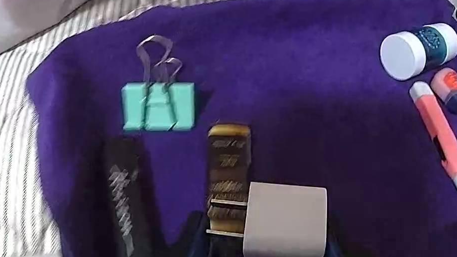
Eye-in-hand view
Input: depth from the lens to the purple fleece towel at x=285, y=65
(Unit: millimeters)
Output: Maybe 214 millimeters.
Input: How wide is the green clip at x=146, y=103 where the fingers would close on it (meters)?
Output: 0.028 meters
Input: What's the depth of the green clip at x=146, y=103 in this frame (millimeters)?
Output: 167 millimeters.
